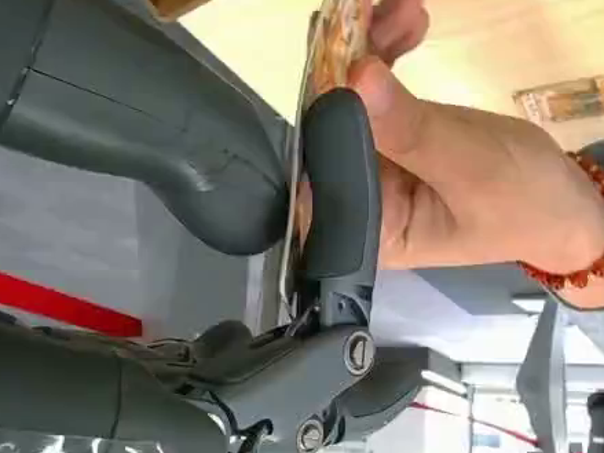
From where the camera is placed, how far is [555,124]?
51.3 centimetres

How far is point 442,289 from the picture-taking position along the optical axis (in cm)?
374.7

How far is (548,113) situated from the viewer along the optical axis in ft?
1.639

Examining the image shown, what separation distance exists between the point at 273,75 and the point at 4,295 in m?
0.735

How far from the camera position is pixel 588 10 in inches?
15.23

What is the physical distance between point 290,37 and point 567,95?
223mm

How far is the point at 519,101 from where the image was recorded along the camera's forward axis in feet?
1.601

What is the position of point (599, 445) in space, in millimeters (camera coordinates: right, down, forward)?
(849, 625, 1692)

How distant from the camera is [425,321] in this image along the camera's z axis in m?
4.511

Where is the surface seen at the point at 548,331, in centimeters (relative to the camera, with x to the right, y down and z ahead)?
(145.0, 61.6, 350.4)

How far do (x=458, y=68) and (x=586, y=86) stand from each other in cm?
10.0

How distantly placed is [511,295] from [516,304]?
0.194 metres

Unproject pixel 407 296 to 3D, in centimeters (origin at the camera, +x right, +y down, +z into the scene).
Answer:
(70.0, 46.4, 394.6)

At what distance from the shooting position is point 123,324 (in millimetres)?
1181

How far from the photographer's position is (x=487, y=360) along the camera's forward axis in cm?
560.7

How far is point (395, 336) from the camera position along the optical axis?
201.06 inches

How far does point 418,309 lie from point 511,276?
0.974m
